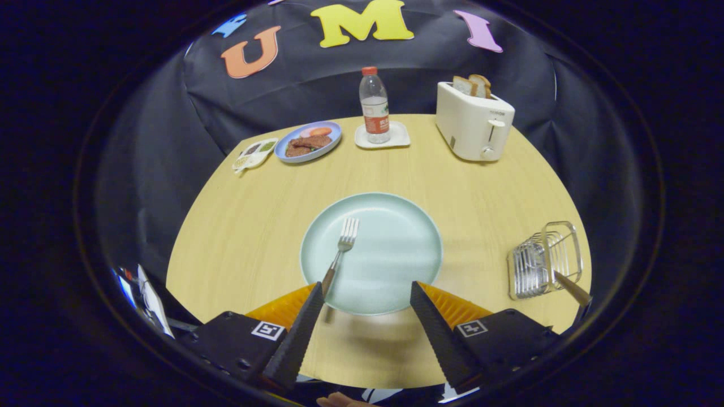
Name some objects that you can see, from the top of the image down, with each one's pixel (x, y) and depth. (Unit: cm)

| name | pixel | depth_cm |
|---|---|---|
| plastic water bottle | [373, 95] | 31.6 |
| white toaster | [474, 128] | 27.7 |
| white square plate | [399, 136] | 44.5 |
| brown steak | [318, 142] | 44.4 |
| blue plate | [280, 148] | 46.9 |
| fork | [348, 235] | 27.9 |
| light green plate | [397, 244] | 25.9 |

